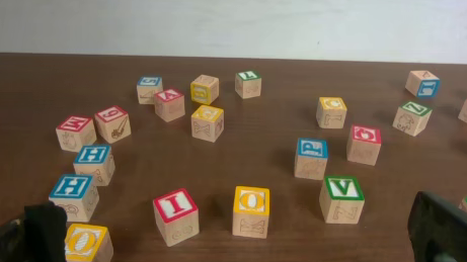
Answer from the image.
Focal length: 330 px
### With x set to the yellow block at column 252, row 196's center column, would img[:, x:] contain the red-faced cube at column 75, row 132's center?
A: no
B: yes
A: no

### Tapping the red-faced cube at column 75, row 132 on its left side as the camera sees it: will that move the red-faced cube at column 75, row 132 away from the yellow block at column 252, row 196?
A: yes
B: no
B: no

